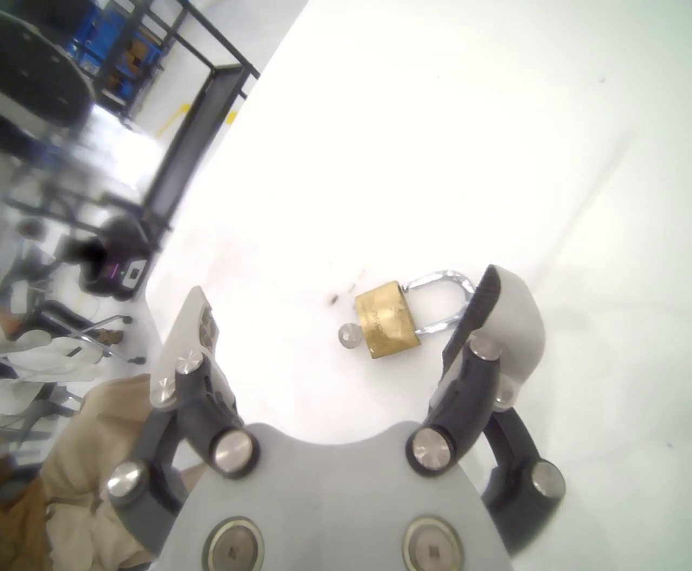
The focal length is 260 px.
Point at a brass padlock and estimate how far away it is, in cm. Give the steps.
Location: (387, 327)
Opposite edges: (395, 281), (417, 345)
Size in the image = √((417 - 395)² + (345 - 281)²) = 68 px
Actual size ≈ 4.5 cm
Depth = focal length × actual size / size in the image = 260 × 4.5 / 68 = 17.2 cm
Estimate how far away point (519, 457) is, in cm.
7.1
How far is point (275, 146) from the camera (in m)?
0.333
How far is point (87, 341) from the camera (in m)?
1.400
